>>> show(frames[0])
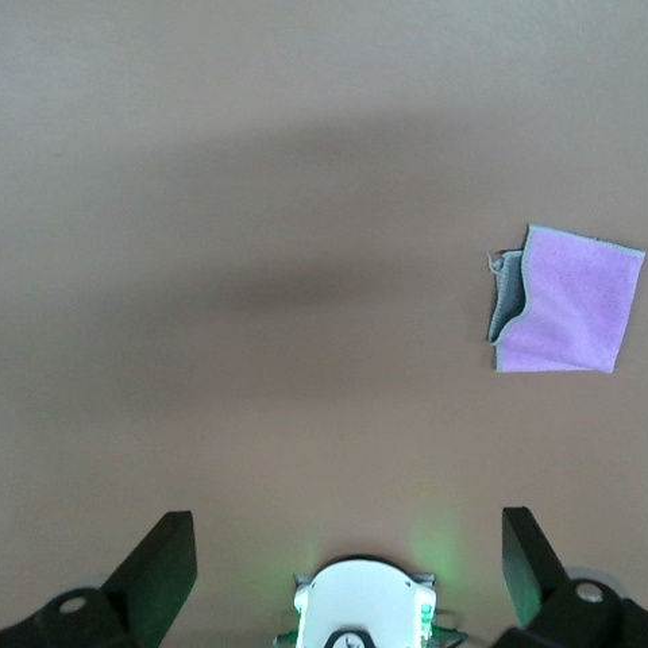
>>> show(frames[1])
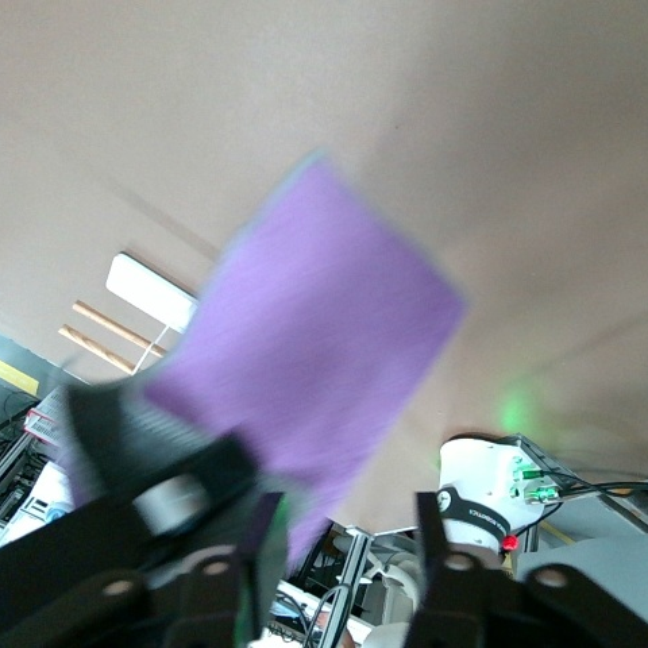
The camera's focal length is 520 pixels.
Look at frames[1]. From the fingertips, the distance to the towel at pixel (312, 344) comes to 4.1 inches.
